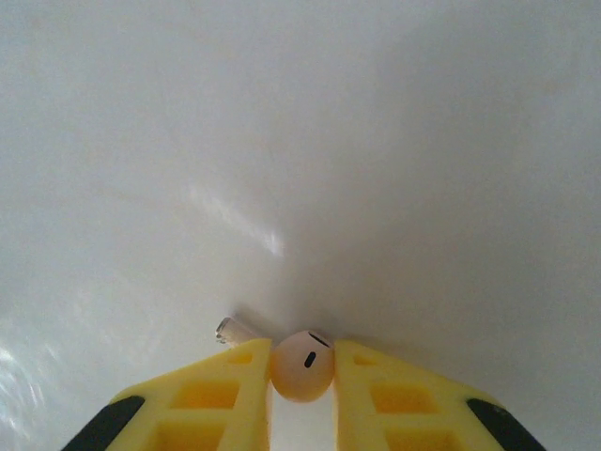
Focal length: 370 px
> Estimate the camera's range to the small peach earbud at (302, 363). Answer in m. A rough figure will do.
around 0.08 meters
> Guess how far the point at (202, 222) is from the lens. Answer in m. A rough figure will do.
around 0.10 meters
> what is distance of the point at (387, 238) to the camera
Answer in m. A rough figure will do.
around 0.08 meters
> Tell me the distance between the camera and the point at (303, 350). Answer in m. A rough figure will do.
around 0.08 meters
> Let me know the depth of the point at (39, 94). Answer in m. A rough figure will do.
around 0.10 meters
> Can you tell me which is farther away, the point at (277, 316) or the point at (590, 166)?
the point at (277, 316)
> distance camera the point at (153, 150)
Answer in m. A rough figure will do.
around 0.09 meters
